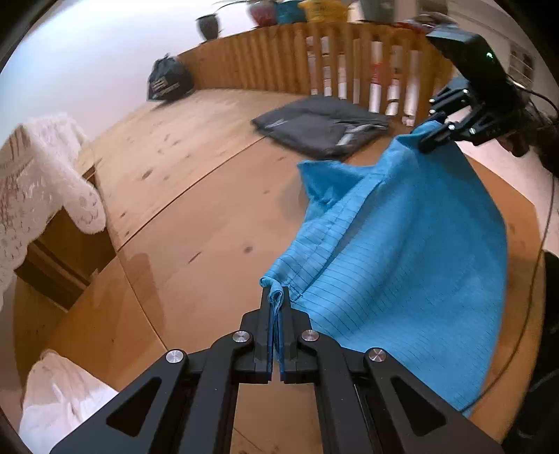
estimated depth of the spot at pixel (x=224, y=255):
29 centimeters.
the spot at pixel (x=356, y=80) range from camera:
48 centimeters.
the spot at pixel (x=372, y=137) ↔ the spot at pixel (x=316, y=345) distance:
48 centimeters.
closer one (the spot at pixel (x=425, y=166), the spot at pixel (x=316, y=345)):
The spot at pixel (x=316, y=345).
